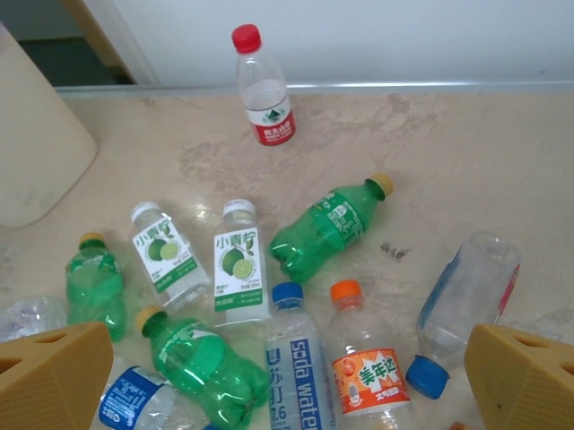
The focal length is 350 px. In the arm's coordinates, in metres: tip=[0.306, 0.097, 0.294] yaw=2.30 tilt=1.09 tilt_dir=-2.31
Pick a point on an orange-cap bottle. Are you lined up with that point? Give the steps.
Orange-cap bottle: at (363, 359)
Where the gripper would land if it went straight down: (346, 419)
Error right in the picture ~ 0.019 m
Error up in the picture ~ 0.042 m
Picture right, in the arm's axes = (cos(yaw), sin(yaw)) = (cos(2.30), sin(2.30)) = (-0.666, 0.746)
Picture up, in the arm's axes = (-sin(yaw), cos(yaw)) = (-0.746, -0.666)
Move = error right * picture right + error up * picture up = 0.019 * (-0.666, 0.746) + 0.042 * (-0.746, -0.666) = (-0.044, -0.014) m
New position = tip + move = (0.306, 0.097) + (-0.044, -0.014) = (0.262, 0.083) m
Distance to move = sqrt((-0.044)**2 + (-0.014)**2) = 0.046 m
Lined up (within 0.02 m)? 0.046 >= 0.02, so no
